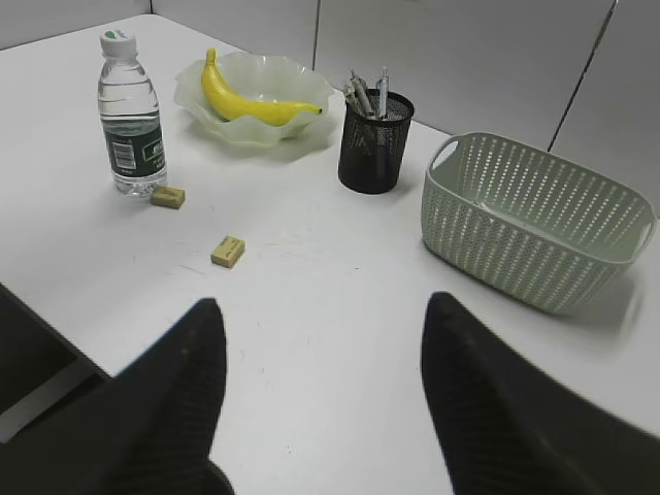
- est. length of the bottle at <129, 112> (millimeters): 171
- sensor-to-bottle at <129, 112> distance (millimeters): 506
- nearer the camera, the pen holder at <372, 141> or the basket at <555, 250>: basket
